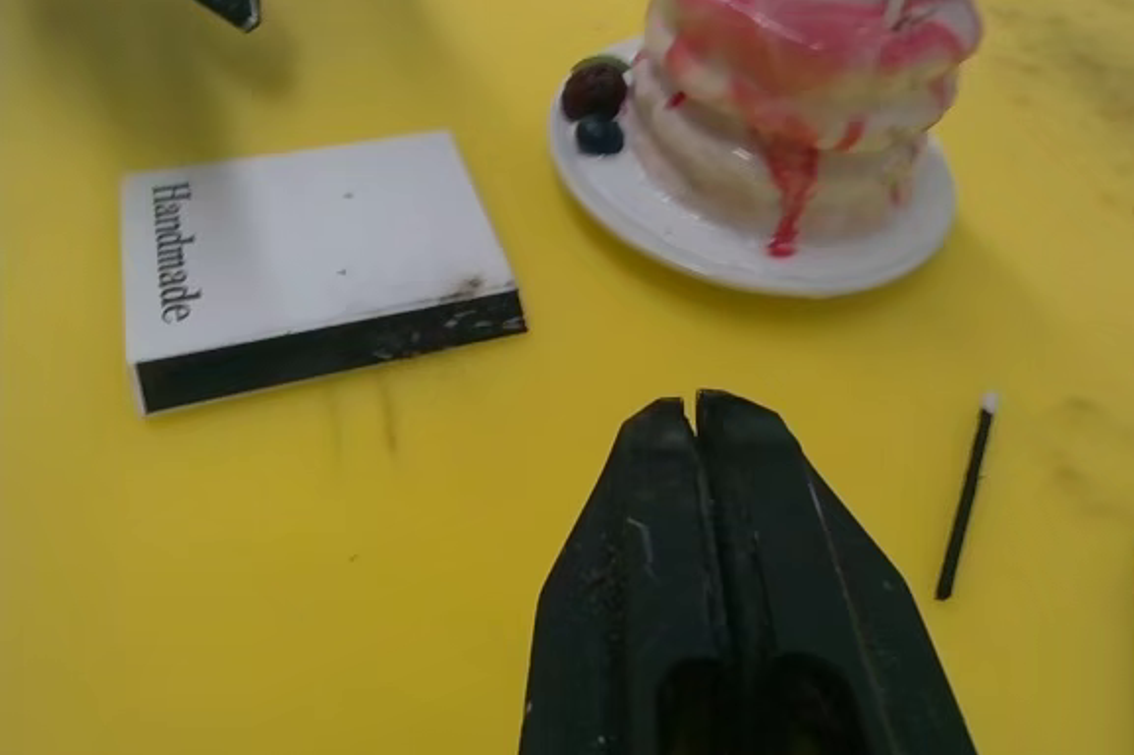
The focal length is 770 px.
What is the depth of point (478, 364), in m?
0.18
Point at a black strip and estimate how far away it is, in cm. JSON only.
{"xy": [221, 372], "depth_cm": 16.6}
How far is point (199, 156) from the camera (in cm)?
21.5
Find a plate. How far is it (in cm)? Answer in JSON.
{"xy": [631, 203], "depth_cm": 20.6}
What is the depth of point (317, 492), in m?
0.16
